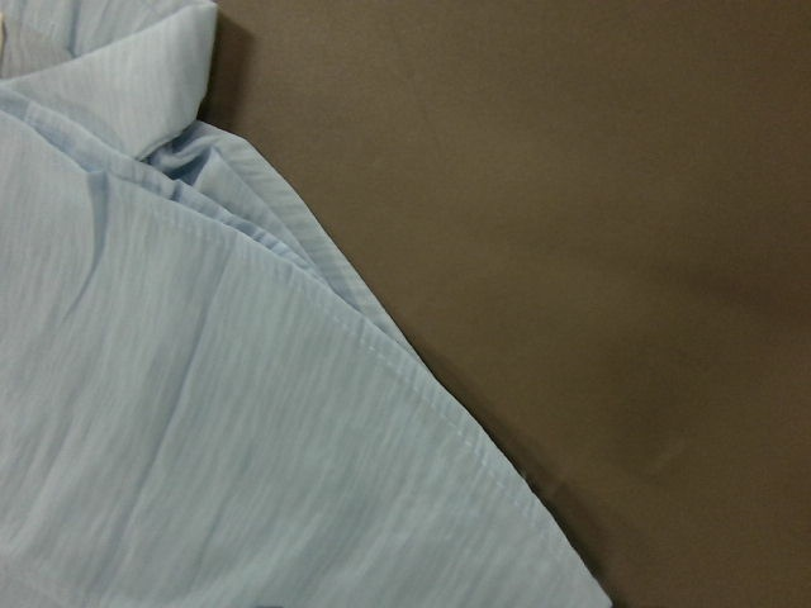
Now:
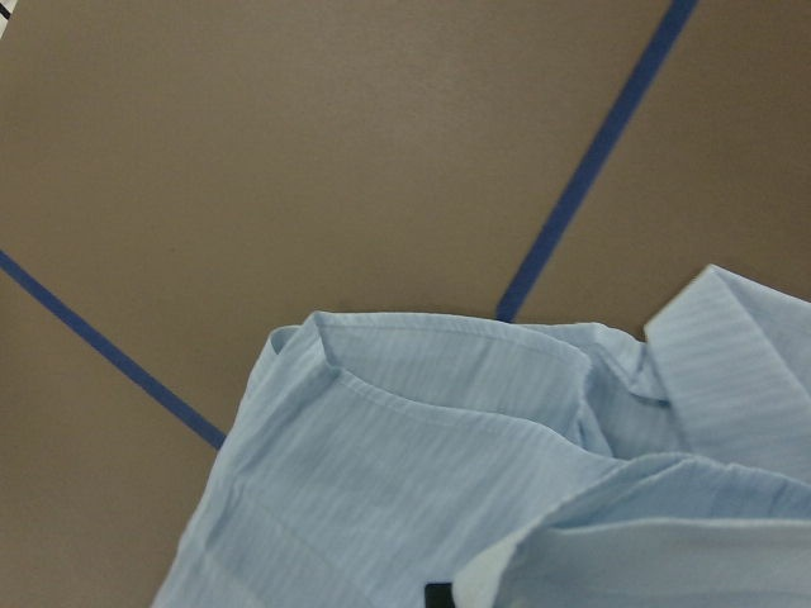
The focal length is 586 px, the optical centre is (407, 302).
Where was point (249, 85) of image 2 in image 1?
out of view
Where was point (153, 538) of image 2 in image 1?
out of view
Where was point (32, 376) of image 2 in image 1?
out of view
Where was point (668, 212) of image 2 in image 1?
out of view
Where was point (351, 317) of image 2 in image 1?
out of view
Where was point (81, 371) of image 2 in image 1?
out of view
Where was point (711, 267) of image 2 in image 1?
out of view
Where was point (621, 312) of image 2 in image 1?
out of view
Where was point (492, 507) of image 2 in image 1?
out of view
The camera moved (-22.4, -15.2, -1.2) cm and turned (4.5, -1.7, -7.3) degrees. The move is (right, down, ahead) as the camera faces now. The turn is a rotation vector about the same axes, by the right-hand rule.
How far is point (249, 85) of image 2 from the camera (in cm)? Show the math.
Same point in image 1: out of view, so can't triangulate
Depth: about 33.2 cm
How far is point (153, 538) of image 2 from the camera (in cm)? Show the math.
Same point in image 1: out of view, so can't triangulate
Depth: about 33.0 cm
